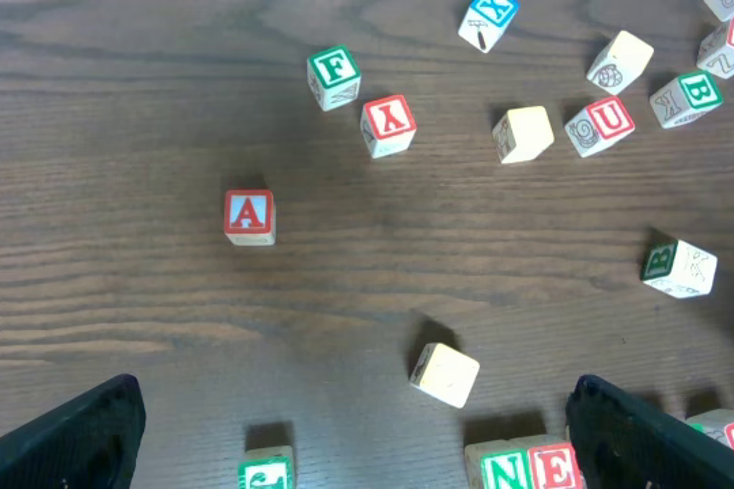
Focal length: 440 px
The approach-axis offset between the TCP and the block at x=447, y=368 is 5.5 inches.
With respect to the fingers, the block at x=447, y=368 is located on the right.
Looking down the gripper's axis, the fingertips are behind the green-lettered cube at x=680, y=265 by 7.7 inches.
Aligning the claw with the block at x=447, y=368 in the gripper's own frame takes 2.3 inches right and 4.6 inches down.
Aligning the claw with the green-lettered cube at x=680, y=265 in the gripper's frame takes 9.0 inches right and 2.9 inches down.
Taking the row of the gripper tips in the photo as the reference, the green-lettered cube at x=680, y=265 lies above it.
